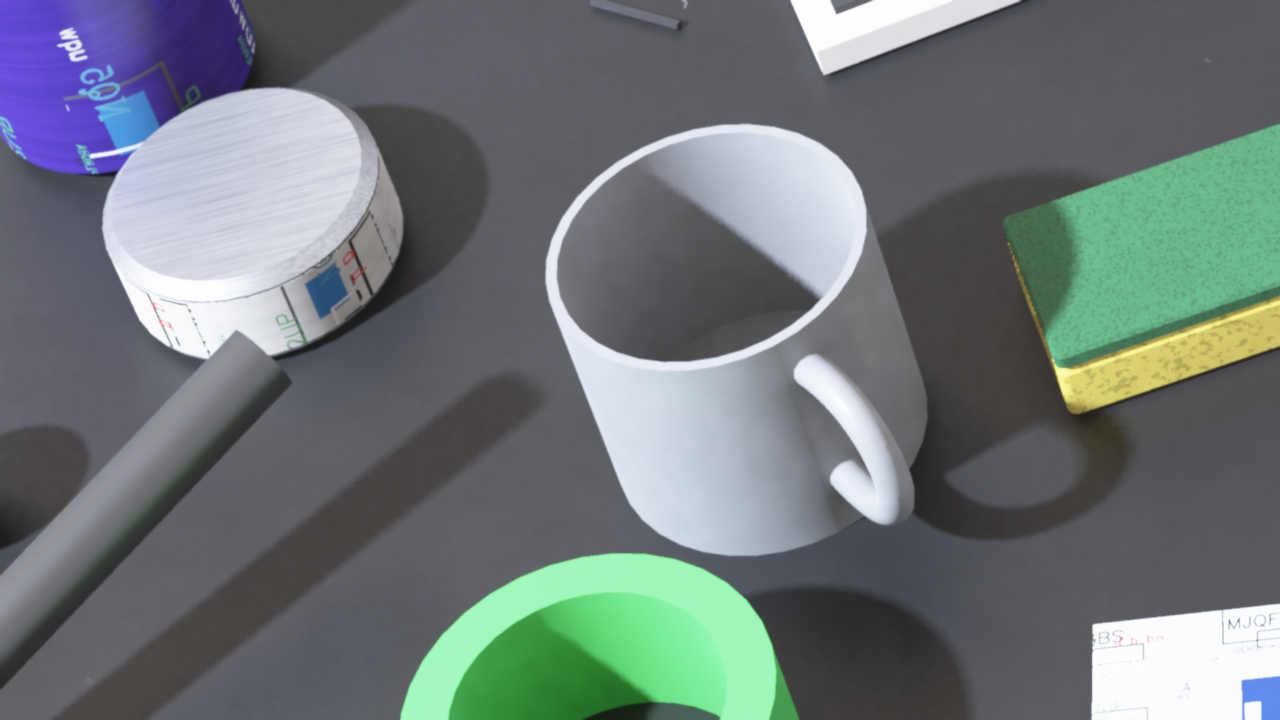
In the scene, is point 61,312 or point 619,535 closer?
point 619,535

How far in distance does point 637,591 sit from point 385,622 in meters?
0.108

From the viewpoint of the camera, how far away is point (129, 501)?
1579mm

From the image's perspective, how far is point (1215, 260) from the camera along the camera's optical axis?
158.7cm

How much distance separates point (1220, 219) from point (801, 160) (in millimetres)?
118

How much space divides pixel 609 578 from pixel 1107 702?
0.142m

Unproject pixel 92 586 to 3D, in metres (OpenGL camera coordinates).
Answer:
(-0.151, -0.062, -1.582)

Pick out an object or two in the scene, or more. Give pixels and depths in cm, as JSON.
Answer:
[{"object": "mug", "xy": [726, 284], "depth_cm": 163.7}]

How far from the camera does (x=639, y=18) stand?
1.745 meters

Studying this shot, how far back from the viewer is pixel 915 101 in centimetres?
169.5

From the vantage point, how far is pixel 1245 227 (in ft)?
5.225

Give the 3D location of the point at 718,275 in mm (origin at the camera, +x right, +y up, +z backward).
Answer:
(22, 24, -1634)

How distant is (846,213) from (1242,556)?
146 millimetres

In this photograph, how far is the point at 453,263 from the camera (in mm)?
1698

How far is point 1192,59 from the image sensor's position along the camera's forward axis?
167.8cm

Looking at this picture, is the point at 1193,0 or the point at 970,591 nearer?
the point at 970,591

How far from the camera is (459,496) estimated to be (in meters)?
1.635
